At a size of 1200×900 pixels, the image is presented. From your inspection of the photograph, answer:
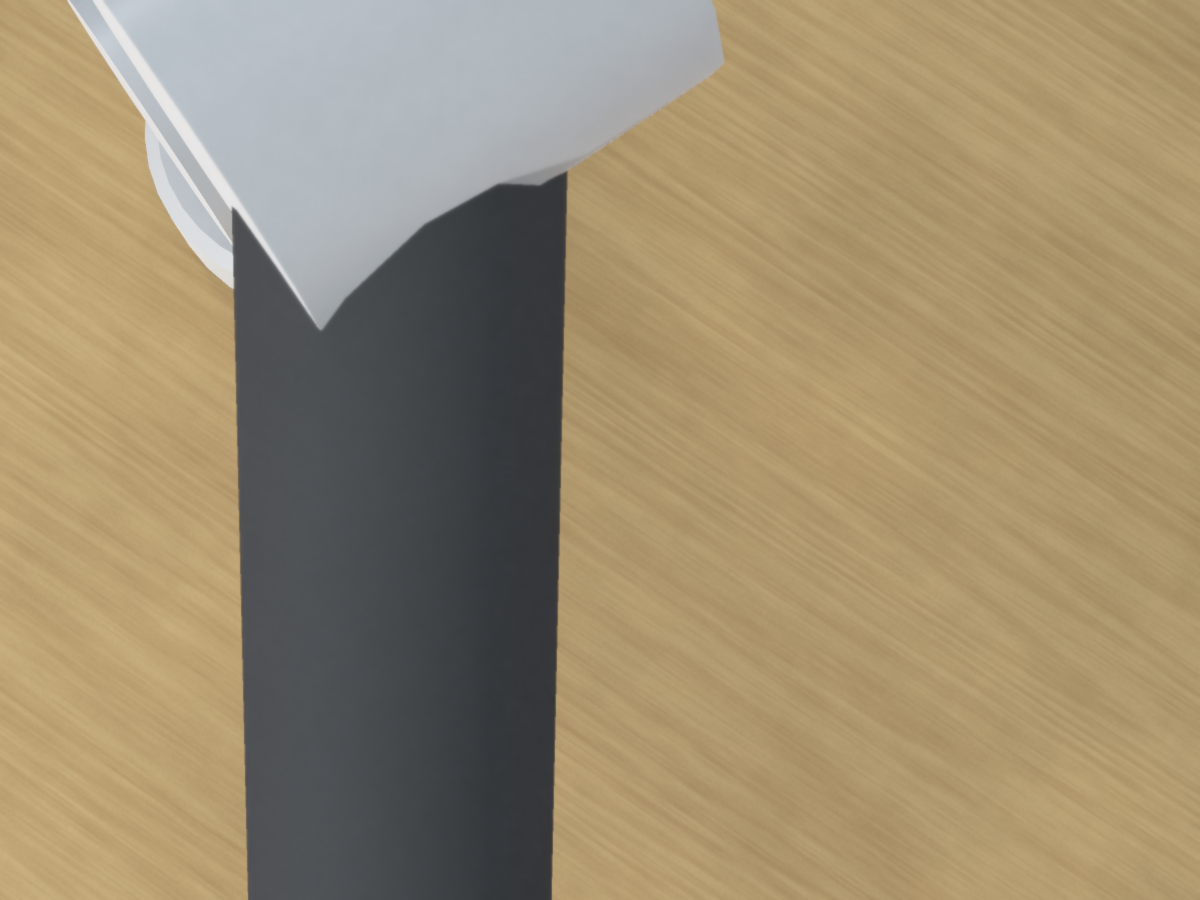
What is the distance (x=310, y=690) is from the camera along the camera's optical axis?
406 millimetres

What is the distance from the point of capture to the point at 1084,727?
0.658m

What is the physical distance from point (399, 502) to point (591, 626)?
10.89 inches

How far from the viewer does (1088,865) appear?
65.2 centimetres

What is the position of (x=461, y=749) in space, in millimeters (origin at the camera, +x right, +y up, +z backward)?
(-23, -51, -409)

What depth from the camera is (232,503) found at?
0.670 meters

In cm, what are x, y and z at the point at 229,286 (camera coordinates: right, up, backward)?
(-10.3, 4.6, -67.6)

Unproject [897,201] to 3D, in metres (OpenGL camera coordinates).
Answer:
(0.084, 0.070, -0.684)

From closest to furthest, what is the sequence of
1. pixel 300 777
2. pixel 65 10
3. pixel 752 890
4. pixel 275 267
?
pixel 275 267, pixel 300 777, pixel 752 890, pixel 65 10

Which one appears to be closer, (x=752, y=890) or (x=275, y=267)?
(x=275, y=267)

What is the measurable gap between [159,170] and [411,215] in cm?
29.6

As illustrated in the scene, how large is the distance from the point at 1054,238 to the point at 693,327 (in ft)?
0.344

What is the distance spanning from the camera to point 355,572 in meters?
0.395

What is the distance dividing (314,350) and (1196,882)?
1.182 ft

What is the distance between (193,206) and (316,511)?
0.893 feet

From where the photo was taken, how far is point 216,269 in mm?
662

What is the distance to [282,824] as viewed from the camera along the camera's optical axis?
1.370ft

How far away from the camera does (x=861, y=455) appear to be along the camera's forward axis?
0.671m

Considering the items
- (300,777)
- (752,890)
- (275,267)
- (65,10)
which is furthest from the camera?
(65,10)

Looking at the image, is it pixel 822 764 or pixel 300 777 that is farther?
pixel 822 764

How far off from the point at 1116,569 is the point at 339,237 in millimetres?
355

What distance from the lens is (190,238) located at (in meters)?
0.650
